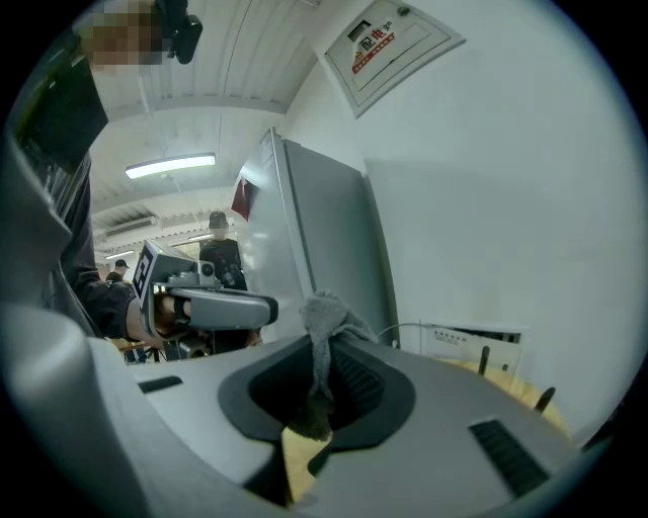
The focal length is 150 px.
Query: How far away does the spot at pixel <254, 152> sit from the point where this was shot, in cm? Leave out the unit.
Result: 45.8
Query: what is distance of the spot at pixel <329, 170> to the camera
[cm] Leave out the unit.
Result: 56.7
Query: How far off is the spot at pixel <456, 288> from whoever took this picture, in cm? Leave out the unit.
Result: 35.1
